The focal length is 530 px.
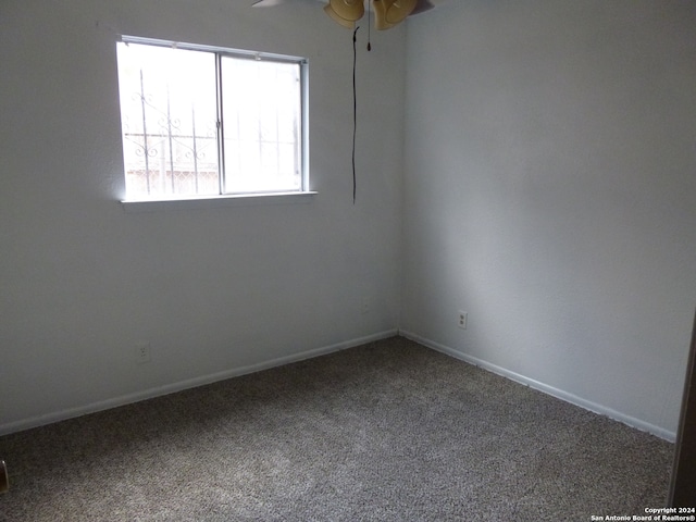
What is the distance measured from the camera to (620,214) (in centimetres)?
265

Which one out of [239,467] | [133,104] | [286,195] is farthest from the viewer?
[286,195]

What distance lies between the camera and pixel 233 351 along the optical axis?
3.28 m

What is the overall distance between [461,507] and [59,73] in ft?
8.53

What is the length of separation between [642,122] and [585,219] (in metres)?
0.54

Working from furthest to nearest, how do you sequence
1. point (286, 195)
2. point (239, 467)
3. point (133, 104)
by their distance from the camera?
point (286, 195) > point (133, 104) > point (239, 467)

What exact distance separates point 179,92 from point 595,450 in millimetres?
2759

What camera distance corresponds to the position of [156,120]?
2850mm

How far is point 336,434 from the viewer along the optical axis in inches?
104

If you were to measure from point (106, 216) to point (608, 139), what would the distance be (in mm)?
2555

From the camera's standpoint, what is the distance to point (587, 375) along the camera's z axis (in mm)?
2887

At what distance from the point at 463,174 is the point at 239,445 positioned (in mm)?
2089

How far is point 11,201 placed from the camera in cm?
247

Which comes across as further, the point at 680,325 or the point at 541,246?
the point at 541,246

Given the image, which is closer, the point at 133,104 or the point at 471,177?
the point at 133,104

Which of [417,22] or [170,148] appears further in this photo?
[417,22]

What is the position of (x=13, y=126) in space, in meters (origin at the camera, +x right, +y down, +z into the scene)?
(-1.52, -0.61, 2.42)

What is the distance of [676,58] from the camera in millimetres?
2369

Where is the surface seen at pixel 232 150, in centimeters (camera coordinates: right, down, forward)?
(-68, -65, 314)

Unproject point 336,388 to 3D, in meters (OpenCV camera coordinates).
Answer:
(-0.07, 0.75, 3.14)

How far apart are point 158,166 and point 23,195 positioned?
0.66 m

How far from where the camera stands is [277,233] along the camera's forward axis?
333 centimetres

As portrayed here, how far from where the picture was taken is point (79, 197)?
104 inches
